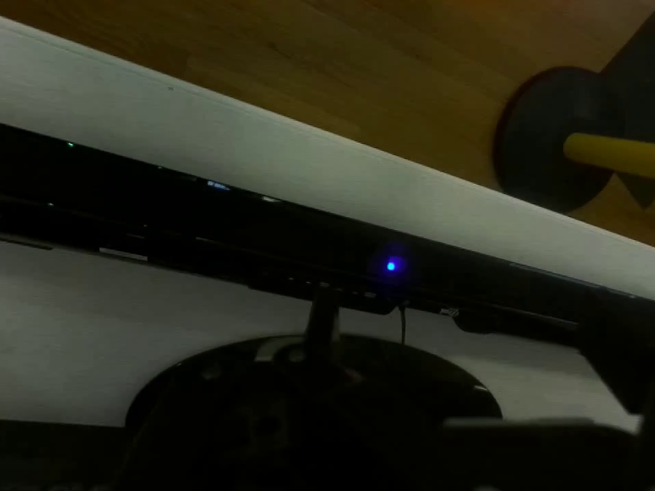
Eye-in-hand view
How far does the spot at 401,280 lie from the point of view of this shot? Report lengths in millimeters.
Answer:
401
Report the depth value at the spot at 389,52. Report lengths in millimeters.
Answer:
1039
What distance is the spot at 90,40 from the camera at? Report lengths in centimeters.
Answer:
93.3
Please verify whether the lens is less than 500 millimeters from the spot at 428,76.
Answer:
no
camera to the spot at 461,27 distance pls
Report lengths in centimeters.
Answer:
105.1
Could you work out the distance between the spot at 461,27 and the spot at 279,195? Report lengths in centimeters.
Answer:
80.9
